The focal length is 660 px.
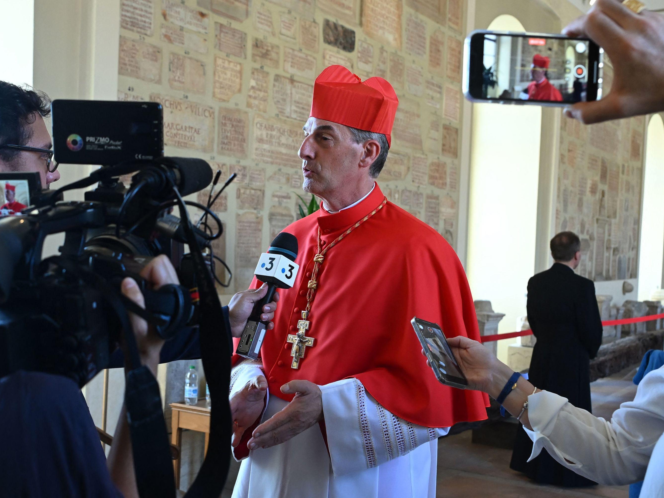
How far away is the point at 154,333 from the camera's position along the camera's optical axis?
95 cm

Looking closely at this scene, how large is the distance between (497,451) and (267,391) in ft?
14.6

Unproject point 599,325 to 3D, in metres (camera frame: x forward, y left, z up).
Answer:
(5.16, -2.07, -0.59)

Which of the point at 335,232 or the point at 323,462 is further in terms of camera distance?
the point at 335,232

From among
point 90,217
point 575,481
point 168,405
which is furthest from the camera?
point 575,481

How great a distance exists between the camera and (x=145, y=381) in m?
0.88

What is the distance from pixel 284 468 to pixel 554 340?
3.80 metres

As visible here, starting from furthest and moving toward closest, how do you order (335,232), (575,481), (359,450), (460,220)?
(460,220)
(575,481)
(335,232)
(359,450)

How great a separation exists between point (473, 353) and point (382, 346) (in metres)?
0.48

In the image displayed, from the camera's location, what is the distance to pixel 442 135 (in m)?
6.88

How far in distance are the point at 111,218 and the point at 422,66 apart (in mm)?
5934

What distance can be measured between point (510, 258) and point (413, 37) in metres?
3.64

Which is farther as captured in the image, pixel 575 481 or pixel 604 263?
pixel 604 263

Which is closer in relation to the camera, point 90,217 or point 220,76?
point 90,217

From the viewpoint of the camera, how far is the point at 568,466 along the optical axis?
56.9 inches

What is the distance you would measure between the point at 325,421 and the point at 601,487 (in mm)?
4144

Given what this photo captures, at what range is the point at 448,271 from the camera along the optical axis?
219cm

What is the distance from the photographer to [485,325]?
6.92 meters

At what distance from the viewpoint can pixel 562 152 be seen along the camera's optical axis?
9414mm

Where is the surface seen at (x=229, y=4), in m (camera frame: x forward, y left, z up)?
(4.38, 0.68, 1.62)

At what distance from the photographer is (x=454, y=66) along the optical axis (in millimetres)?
7077

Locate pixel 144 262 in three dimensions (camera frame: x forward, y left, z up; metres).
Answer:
(0.96, 0.27, -0.02)

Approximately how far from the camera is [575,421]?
58.8 inches
